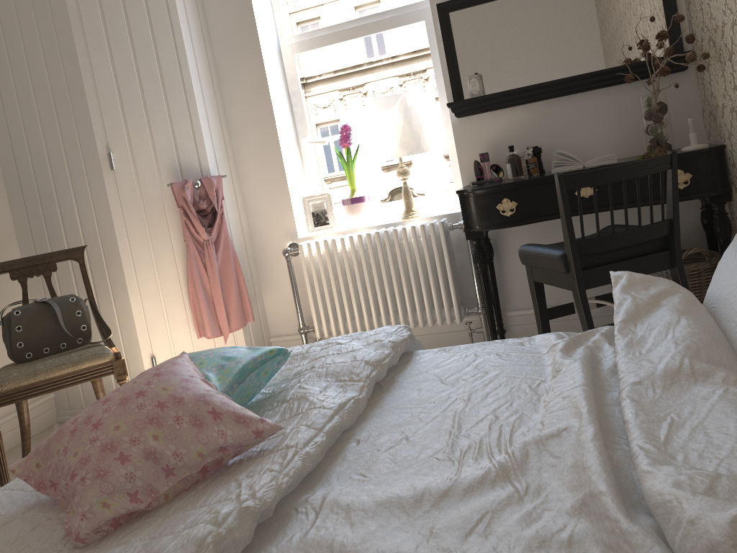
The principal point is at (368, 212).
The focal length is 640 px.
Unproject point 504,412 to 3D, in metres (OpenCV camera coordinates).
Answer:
(0.26, 0.38, 1.20)

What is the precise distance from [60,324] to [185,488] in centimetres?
179

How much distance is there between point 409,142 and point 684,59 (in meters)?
1.31

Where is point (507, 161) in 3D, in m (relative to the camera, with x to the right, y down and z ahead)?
(0.65, -0.24, 2.96)

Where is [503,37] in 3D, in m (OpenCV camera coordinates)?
(0.66, -0.85, 3.08)

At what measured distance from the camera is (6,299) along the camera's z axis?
3165mm

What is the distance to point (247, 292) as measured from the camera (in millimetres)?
3365

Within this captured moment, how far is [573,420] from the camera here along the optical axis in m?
1.03

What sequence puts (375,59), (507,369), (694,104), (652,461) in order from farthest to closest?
(375,59) > (694,104) > (507,369) > (652,461)

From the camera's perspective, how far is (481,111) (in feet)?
10.3

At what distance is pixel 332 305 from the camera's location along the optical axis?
11.1 ft

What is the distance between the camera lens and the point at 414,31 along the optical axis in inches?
136

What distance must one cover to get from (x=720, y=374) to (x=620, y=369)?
199mm

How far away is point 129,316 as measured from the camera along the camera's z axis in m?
3.13

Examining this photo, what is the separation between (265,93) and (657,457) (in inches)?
118

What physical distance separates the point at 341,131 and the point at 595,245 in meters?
1.71

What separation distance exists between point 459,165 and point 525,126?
0.37 meters

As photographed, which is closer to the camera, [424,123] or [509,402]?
[509,402]

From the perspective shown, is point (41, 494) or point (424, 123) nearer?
point (41, 494)

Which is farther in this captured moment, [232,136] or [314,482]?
[232,136]

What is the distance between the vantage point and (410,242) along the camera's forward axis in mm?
3216

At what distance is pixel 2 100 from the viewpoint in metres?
3.21

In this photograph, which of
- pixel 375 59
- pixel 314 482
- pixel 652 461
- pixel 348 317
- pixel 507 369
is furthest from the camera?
pixel 375 59
